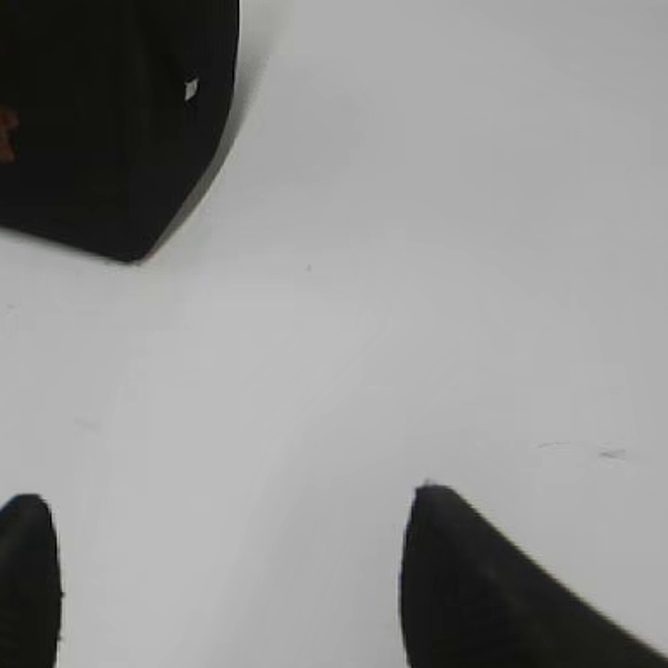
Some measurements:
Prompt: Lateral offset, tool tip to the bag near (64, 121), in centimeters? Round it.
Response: 7 centimeters left

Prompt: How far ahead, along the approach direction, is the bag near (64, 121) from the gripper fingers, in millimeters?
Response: about 306 millimeters

